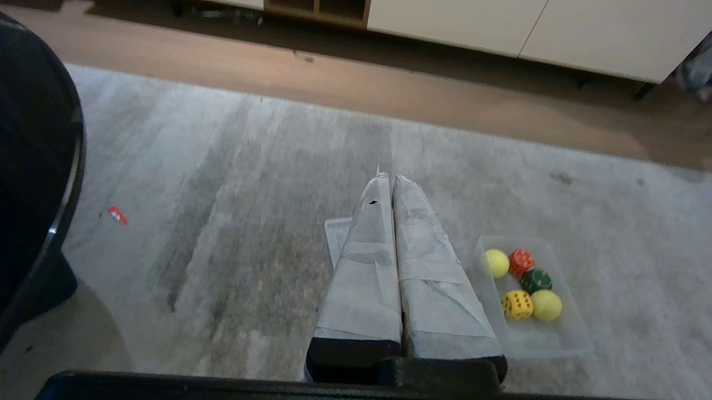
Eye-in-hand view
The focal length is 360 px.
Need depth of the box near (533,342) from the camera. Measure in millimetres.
772 mm
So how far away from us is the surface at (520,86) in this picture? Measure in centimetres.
142.7 cm
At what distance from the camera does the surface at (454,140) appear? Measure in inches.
45.5 in
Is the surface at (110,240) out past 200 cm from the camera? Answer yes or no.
No
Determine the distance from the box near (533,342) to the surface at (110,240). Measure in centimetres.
94.3 cm
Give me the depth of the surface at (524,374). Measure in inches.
28.7 in
